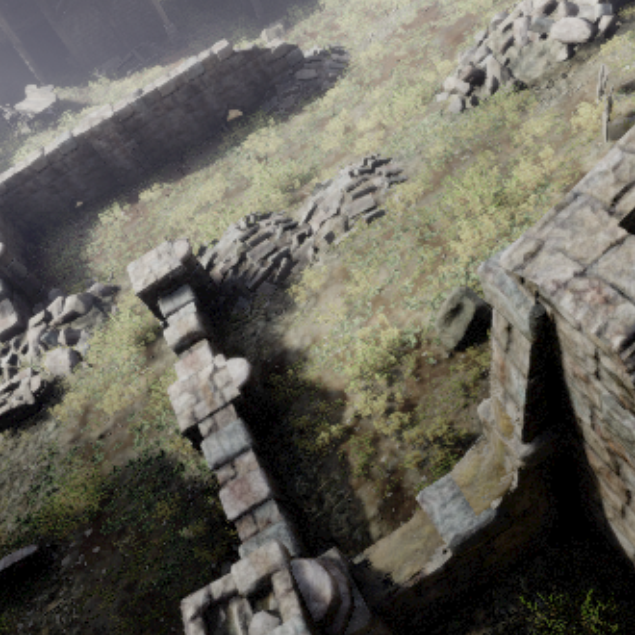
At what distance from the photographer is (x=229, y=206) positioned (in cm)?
1824

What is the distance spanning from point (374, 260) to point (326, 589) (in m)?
8.76

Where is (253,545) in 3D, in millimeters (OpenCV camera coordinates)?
(-952, 3439, 9099)

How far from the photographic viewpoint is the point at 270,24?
29533mm

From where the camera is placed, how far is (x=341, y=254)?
15.1 meters

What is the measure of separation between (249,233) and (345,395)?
668 centimetres

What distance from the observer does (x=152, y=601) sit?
34.7 feet

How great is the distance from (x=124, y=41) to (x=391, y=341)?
30562 millimetres

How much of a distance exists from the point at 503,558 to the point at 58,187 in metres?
20.8

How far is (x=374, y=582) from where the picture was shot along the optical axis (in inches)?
283

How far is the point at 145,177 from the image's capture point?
23.2m

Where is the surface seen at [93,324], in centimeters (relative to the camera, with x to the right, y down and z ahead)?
(-625, 24, 1747)

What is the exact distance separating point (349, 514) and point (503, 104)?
34.8 ft

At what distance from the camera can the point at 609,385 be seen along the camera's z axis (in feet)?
14.8

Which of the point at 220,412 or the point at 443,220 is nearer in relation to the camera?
the point at 220,412

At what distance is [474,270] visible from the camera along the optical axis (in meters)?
12.3

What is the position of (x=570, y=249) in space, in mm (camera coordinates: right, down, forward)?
(1958, -516, 4723)

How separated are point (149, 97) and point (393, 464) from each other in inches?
683

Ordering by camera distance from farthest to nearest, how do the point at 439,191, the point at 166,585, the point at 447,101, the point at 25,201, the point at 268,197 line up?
the point at 25,201, the point at 268,197, the point at 447,101, the point at 439,191, the point at 166,585

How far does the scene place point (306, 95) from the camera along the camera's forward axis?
75.4ft

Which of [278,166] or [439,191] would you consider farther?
[278,166]

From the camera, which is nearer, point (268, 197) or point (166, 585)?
point (166, 585)

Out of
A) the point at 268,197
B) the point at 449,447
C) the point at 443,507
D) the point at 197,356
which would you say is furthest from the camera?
the point at 268,197
